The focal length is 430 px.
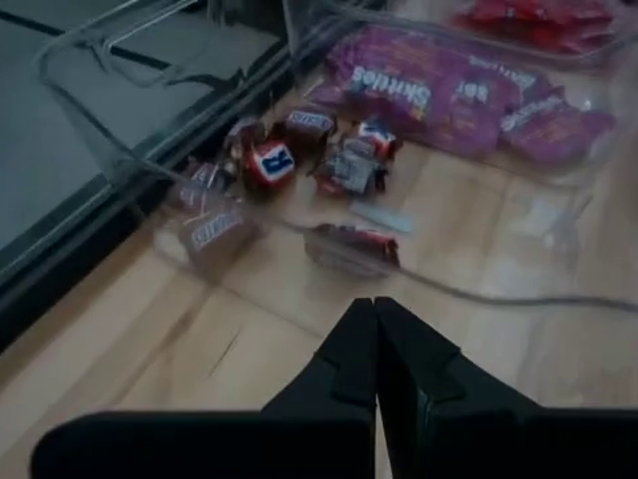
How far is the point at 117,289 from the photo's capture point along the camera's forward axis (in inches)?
8.92

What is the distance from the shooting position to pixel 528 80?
329 millimetres

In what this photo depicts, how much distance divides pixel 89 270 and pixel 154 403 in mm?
89

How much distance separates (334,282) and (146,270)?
0.10 meters

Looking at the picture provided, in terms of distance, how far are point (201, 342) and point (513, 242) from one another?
0.591ft

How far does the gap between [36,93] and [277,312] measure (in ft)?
7.10

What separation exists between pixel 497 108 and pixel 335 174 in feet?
0.47

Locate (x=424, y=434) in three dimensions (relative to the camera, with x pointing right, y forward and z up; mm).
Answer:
(15, 62, -28)

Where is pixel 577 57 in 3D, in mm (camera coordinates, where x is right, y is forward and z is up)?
(238, 388, 167)

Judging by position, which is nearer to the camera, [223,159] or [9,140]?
[223,159]

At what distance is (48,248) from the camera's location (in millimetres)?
221

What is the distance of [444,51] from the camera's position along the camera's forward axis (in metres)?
0.32

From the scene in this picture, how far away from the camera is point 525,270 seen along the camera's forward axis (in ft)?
0.77

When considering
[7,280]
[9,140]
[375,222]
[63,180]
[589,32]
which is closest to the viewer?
[7,280]

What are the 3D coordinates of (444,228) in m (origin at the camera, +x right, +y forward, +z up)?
(0.075, 0.254, 0.007)

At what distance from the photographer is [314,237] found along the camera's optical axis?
0.23 metres

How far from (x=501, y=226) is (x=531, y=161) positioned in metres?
0.07

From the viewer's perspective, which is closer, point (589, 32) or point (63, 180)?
point (589, 32)

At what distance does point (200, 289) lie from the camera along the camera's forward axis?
0.23 m

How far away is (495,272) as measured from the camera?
0.764ft

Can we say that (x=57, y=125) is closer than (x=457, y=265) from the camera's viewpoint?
No

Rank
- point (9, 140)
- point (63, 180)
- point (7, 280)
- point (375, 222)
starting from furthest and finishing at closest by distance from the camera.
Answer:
point (9, 140) > point (63, 180) > point (375, 222) > point (7, 280)

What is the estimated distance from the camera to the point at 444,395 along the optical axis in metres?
0.06
